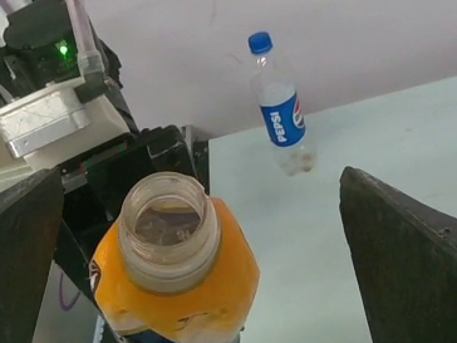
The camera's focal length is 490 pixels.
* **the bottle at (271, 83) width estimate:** 0.053 m
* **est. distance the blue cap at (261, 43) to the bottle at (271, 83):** 0.059 m
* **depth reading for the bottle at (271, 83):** 0.677 m
